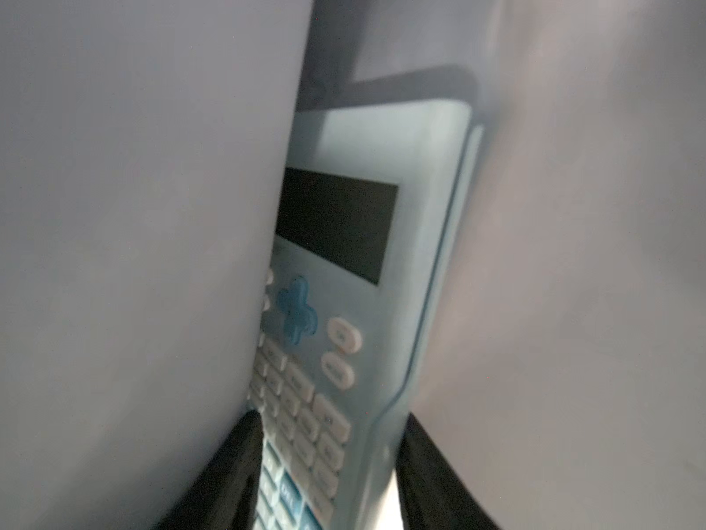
1. Looking at this photo, would you say the spot at <426, 420> is nearer to the camera than the spot at <443, 464>?
A. No B. Yes
A
2. how far is it the spot at <334, 265> to the spot at <342, 202>
1.5cm
3. How far away does the spot at <334, 265> sit from the point where this was shot?
A. 4.7cm B. 2.8cm C. 1.6cm D. 7.9cm
D
4. What is the depth value of the spot at <365, 478>?
A. 7.7cm B. 29.7cm C. 3.9cm D. 15.1cm
A
